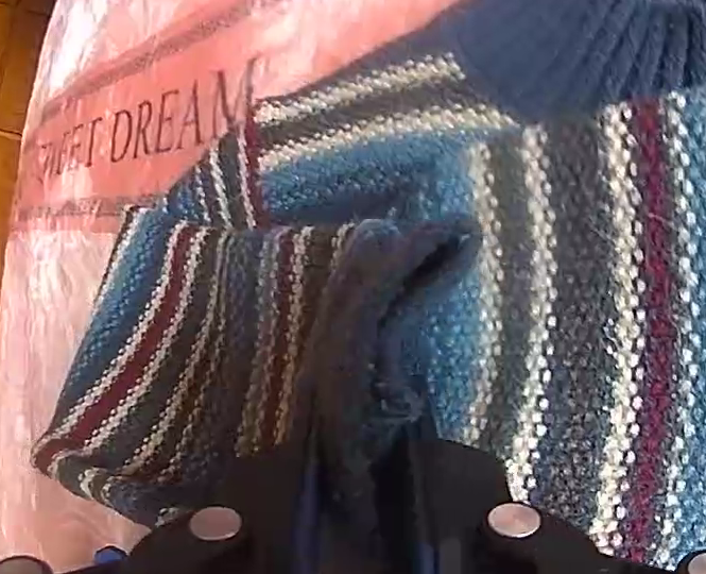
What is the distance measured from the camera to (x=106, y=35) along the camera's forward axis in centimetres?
51.5

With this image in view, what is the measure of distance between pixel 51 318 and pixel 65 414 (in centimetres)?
24.9

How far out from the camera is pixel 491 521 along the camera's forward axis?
0.271ft

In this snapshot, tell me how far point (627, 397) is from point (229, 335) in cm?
16.9

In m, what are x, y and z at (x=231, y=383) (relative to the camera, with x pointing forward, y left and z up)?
(0.262, 0.049, -0.040)

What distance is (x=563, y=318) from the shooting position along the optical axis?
6.28 inches

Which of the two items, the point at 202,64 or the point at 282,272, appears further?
the point at 202,64

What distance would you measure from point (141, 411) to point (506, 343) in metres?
0.191

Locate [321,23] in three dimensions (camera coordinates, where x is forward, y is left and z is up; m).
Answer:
(0.277, 0.015, 0.118)

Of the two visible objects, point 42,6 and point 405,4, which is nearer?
point 405,4

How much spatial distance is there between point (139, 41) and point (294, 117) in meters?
0.266

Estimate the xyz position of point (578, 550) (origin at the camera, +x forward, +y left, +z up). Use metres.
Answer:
(0.075, -0.028, -0.034)

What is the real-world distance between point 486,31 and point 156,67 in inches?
11.77

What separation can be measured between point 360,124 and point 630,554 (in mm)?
167

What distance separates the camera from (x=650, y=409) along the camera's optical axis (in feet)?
0.463

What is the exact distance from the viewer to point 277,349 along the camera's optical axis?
0.236m

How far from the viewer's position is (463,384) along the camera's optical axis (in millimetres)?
179

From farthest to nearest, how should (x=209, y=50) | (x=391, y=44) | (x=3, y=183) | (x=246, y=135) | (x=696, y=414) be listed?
(x=3, y=183)
(x=209, y=50)
(x=246, y=135)
(x=391, y=44)
(x=696, y=414)

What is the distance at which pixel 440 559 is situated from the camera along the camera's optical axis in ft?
0.257

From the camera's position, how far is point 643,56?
0.499 ft

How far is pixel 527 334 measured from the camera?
0.547ft

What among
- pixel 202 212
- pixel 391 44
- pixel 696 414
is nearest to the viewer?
pixel 696 414

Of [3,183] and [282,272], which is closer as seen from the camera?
[282,272]
